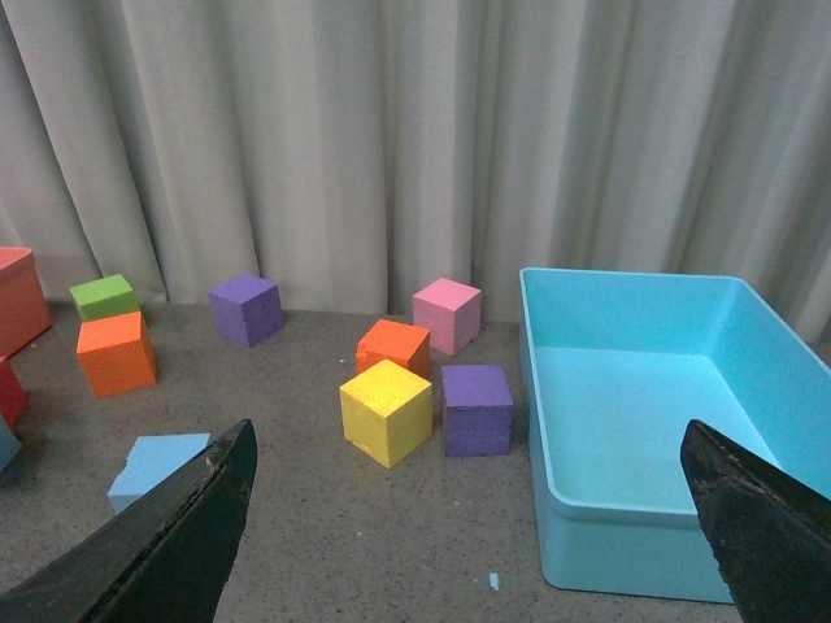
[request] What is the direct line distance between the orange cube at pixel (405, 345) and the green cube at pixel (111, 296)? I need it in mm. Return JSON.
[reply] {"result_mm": 370}
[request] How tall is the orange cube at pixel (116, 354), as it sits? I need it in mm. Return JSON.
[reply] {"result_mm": 62}
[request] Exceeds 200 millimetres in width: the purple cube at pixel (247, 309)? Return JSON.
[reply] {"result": false}
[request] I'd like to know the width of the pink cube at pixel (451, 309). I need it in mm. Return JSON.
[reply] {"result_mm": 80}
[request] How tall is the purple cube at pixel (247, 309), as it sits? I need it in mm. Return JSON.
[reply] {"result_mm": 64}
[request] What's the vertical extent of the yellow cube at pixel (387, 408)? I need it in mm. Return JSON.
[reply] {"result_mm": 64}
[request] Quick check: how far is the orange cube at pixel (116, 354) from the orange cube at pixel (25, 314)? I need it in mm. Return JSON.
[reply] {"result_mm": 200}
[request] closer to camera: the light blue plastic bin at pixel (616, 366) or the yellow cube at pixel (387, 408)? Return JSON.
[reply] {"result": "yellow cube"}
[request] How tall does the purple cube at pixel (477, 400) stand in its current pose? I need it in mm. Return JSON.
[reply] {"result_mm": 63}
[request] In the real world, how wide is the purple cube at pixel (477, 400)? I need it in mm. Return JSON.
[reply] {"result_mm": 60}
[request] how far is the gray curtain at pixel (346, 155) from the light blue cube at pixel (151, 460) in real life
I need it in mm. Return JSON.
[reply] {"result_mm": 375}
